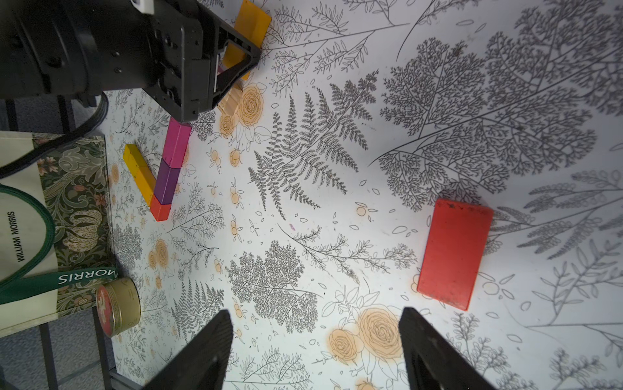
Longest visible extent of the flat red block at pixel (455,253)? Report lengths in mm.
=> 61
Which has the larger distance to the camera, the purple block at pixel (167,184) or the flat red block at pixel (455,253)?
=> purple block
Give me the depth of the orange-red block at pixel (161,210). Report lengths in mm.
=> 332
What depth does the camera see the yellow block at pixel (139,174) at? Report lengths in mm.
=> 359
